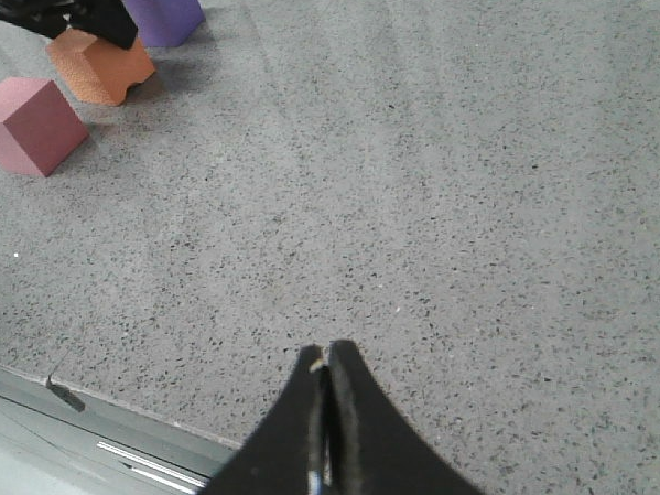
1. What's the camera depth reading for point x=553, y=336, in centimetres?
around 26.5cm
2. Report the depth value at point x=219, y=157. Answer in centimetres.
around 42.9cm
3. Given point x=206, y=194 and point x=77, y=81, return the one farther from the camera.
point x=77, y=81
4. How far back from the lens is point x=433, y=354, in centimetres?
around 27.3cm
5. Which one is closer to the lens, point x=624, y=418 or point x=224, y=290, in this image?
point x=624, y=418
